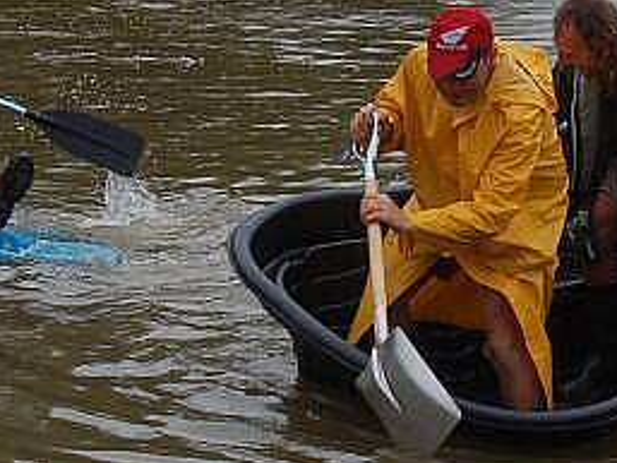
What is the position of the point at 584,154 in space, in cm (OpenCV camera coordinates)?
(88, -25, 814)

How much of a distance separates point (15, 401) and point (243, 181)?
3654mm

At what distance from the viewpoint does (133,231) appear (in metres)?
10.4

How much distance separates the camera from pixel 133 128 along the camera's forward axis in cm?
1268

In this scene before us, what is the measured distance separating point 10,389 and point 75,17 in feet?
27.8

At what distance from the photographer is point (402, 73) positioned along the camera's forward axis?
783cm

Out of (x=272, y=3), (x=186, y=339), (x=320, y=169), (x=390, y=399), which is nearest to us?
(x=390, y=399)

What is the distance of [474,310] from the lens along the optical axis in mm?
8000

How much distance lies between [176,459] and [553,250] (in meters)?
1.32

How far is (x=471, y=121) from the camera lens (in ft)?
24.9

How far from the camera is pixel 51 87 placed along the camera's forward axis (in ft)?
44.9

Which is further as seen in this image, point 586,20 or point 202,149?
point 202,149

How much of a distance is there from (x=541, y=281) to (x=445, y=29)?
841mm

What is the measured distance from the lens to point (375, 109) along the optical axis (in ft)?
25.5

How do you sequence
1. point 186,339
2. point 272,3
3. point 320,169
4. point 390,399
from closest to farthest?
point 390,399
point 186,339
point 320,169
point 272,3

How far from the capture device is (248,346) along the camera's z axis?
28.6ft

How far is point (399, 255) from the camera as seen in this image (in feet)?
26.1

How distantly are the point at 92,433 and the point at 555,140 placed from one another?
5.38ft

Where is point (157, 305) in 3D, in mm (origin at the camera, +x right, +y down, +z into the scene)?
(-551, 271, 9243)

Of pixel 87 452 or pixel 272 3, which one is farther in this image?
pixel 272 3

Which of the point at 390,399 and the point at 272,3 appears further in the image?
the point at 272,3

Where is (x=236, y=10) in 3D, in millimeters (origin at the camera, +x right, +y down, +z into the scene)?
(-478, -1467, 16832)

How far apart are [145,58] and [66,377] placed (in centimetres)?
675
